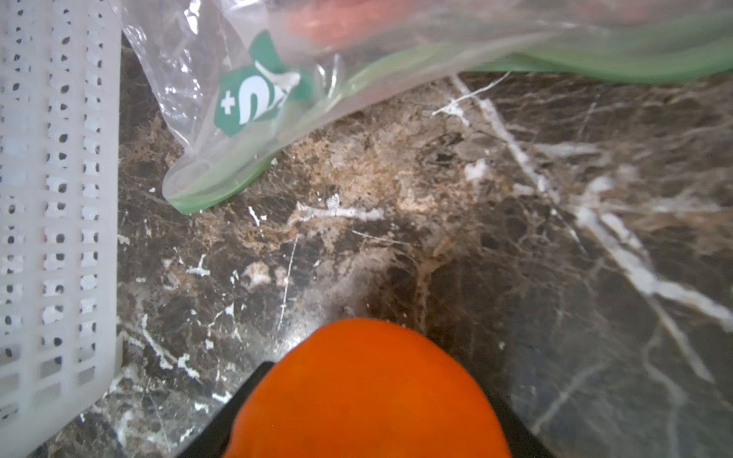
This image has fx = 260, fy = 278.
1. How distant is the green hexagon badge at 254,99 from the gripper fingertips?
about 0.123m
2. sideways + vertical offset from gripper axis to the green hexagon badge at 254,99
left by 0.054m and up by 0.084m
